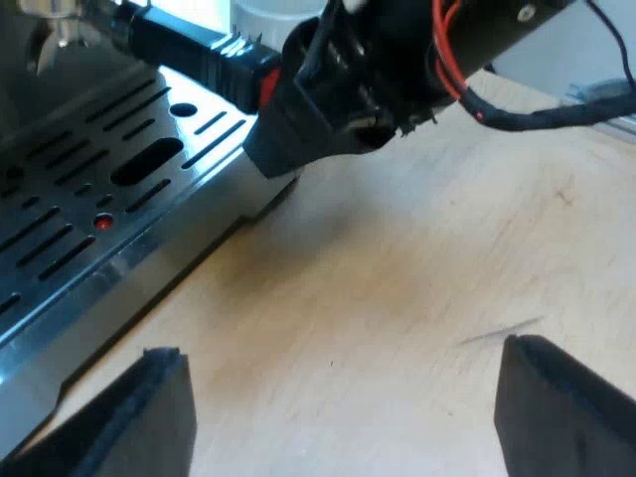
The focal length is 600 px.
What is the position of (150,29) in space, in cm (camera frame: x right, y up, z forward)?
(-8.0, 10.3, 27.8)

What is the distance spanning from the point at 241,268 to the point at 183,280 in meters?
0.04

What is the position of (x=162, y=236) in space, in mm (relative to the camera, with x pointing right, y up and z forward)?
(-93, 10, 342)

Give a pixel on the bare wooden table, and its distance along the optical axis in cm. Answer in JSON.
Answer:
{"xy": [397, 268], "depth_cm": 41.6}

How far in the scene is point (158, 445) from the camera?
0.330 feet

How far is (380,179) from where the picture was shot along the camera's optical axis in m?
0.48

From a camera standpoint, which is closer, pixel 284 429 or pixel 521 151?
pixel 284 429

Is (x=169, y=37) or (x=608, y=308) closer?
(x=169, y=37)

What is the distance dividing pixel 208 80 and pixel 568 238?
12.10 inches

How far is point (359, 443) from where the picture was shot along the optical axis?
1.063 ft

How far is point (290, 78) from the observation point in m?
0.23

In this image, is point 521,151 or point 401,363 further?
point 521,151

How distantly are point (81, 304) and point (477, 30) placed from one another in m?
0.22

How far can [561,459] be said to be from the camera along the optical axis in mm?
92

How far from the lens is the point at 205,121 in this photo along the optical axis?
410 millimetres

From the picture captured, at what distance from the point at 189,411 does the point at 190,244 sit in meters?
0.25

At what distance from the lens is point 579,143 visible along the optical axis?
549mm

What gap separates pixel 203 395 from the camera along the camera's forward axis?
0.33 metres
